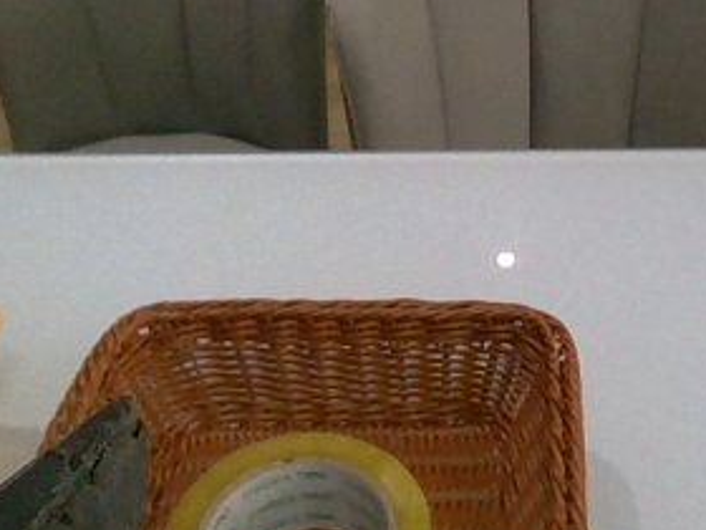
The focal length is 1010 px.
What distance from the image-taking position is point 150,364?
1.863ft

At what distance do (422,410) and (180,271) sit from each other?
24.3 centimetres

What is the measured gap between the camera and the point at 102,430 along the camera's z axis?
0.313ft

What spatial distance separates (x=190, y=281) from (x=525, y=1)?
58.0 cm

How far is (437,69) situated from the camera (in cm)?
112.0

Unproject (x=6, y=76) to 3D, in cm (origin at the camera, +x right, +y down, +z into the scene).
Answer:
(-44.9, -24.7, 136.3)

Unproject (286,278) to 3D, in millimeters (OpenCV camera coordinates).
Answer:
(-45, 9, 710)

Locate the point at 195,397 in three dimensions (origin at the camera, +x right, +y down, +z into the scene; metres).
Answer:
(-0.086, 0.073, 0.577)

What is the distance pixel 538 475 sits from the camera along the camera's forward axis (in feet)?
1.551

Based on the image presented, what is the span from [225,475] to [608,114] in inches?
31.81

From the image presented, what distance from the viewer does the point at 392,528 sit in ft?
1.456

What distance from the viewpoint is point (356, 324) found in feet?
1.793

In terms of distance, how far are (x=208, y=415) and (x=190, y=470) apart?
0.037 meters

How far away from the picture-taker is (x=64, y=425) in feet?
1.669

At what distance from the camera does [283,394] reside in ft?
1.868

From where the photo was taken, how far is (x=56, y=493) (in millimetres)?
88
